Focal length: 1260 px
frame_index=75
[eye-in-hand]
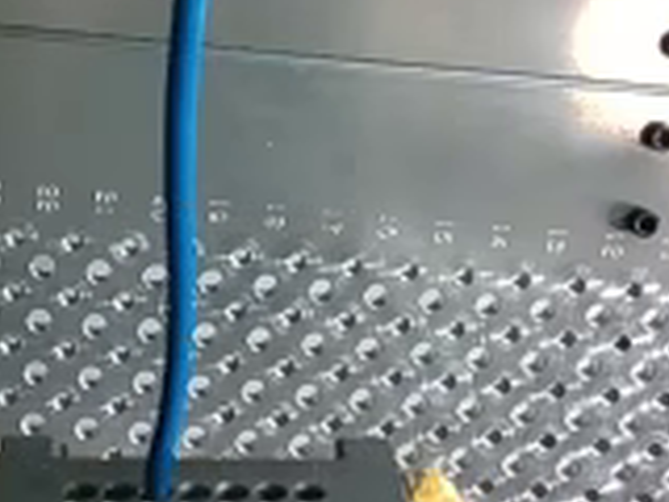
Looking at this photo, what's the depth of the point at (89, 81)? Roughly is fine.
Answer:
approximately 42cm
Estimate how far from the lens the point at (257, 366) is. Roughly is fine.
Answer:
approximately 46cm
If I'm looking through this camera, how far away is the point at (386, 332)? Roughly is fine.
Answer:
approximately 46cm
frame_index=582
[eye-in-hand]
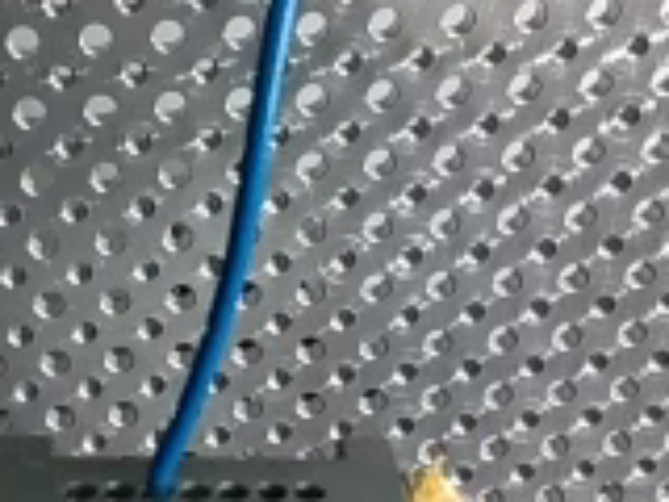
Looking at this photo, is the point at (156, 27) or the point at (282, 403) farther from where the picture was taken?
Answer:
the point at (282, 403)
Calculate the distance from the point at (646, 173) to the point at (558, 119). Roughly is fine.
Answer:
approximately 3cm
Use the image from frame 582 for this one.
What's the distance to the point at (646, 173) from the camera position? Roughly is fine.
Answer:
approximately 39cm
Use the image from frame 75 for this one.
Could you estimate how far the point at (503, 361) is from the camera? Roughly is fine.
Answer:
approximately 47cm
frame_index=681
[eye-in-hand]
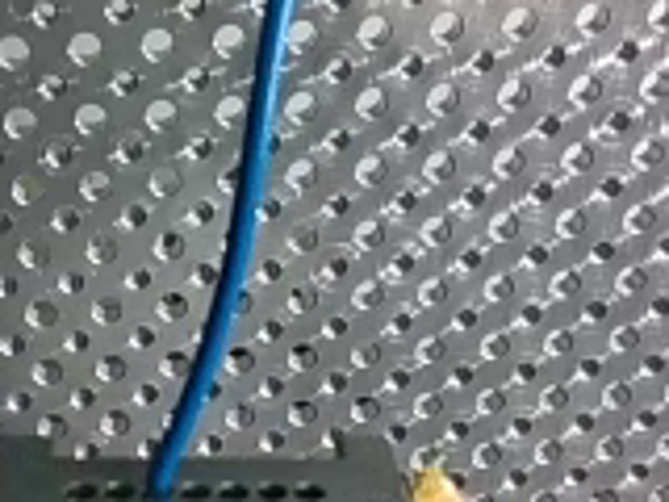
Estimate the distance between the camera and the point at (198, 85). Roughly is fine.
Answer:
approximately 36cm
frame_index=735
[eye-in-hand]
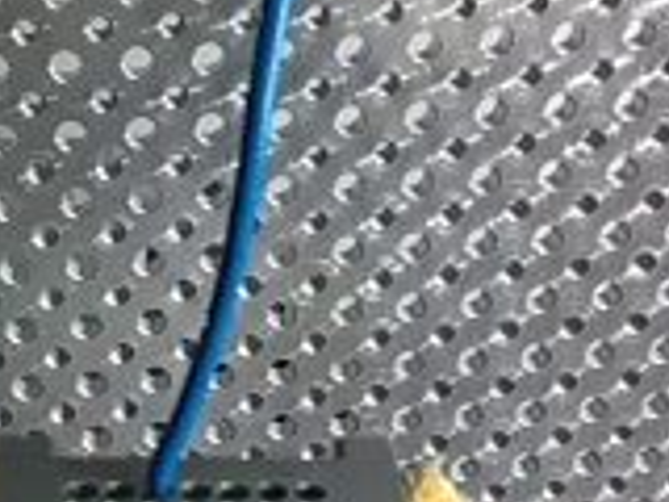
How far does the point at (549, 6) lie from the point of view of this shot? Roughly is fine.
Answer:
approximately 36cm
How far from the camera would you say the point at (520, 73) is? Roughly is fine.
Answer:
approximately 37cm
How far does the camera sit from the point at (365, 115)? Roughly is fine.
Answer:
approximately 37cm
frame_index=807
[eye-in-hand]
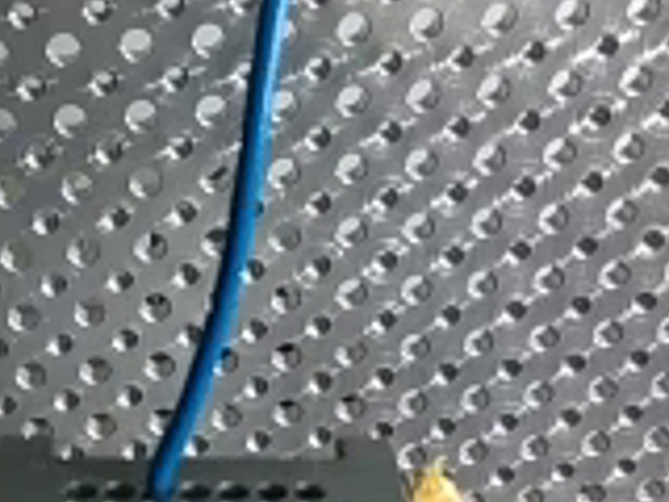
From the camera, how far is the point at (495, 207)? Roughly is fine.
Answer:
approximately 38cm
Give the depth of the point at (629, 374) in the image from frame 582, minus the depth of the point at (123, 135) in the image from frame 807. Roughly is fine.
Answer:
6cm
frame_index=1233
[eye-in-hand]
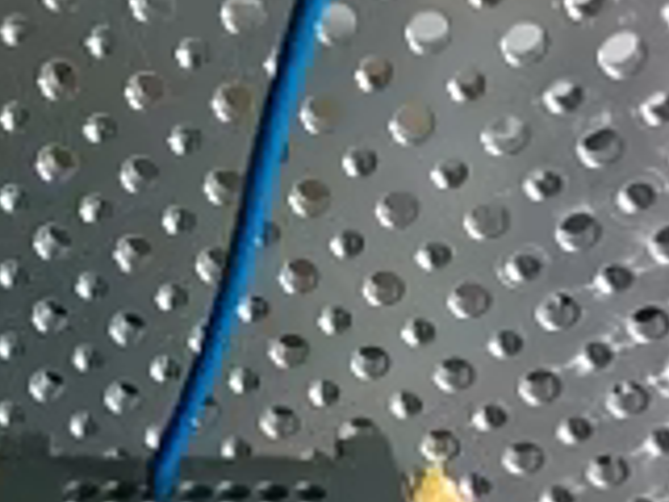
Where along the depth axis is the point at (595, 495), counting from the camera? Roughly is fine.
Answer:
approximately 32cm
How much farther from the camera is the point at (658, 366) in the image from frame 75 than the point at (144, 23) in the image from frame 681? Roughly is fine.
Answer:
13cm
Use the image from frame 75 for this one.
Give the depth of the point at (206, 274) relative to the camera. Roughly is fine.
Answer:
approximately 45cm
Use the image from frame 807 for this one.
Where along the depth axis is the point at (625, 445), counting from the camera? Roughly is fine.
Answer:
approximately 42cm
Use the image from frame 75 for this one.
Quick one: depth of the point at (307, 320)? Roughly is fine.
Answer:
approximately 45cm
